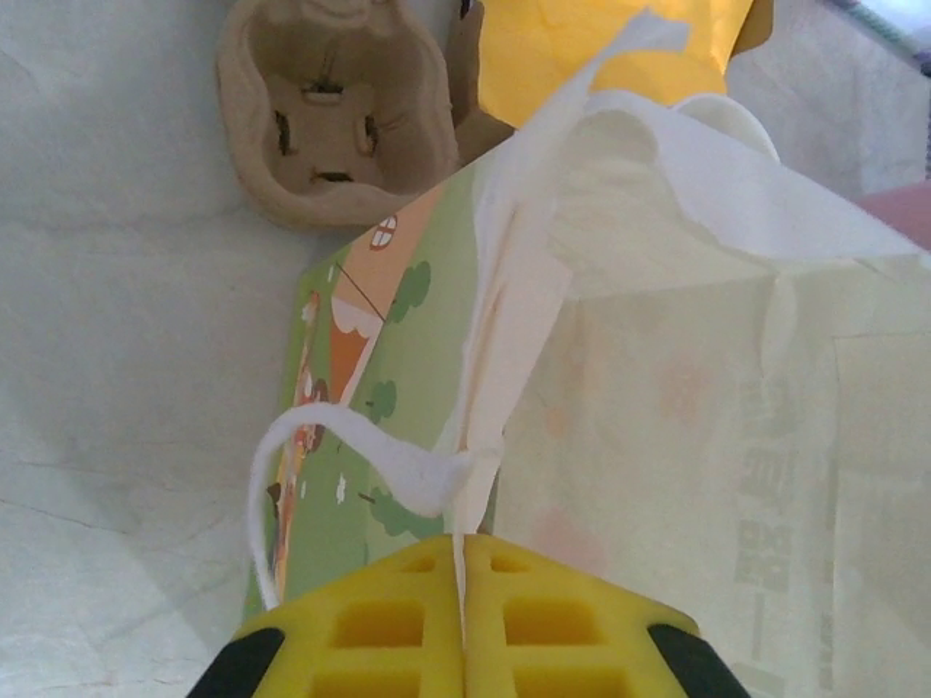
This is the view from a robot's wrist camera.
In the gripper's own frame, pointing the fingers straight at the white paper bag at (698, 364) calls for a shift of 9.2 cm to the right and 2.7 cm down.
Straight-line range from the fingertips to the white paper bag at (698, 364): 15.7 cm.
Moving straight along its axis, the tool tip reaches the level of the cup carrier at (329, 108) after 25.0 cm.
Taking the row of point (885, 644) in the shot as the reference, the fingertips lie above it.
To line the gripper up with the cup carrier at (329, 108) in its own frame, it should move 6.6 cm to the left and 5.6 cm up.
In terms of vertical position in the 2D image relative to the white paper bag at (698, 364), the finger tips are further down.
